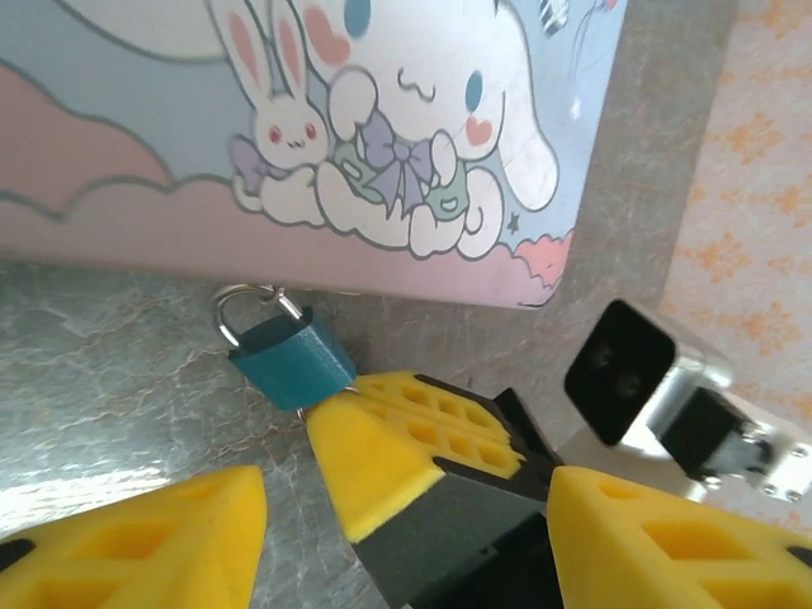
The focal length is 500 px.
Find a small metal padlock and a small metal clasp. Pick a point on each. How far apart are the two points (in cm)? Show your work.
Small metal padlock: pixel (292, 355), depth ≈ 12.5 cm
Small metal clasp: pixel (226, 294), depth ≈ 15.5 cm
Offset in the image plane ≈ 3.2 cm
Depth offset = 15.5 − 12.5 = 3.0 cm
Straight-line distance = √(offset in the image plane² + depth offset²) = √(3.2² + 3.0²) = 4.4 cm
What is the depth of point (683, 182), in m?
0.508
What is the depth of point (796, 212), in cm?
54.2
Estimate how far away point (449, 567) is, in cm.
14.8
